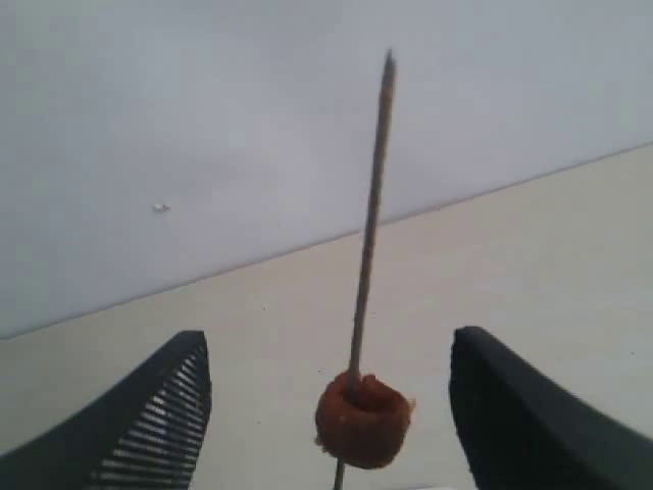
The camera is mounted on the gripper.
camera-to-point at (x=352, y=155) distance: 433mm
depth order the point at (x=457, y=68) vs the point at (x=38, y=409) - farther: the point at (x=38, y=409)
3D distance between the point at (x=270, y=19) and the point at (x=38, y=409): 578mm
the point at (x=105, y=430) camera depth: 76mm
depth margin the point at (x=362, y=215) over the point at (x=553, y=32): 171mm
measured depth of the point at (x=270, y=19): 331mm
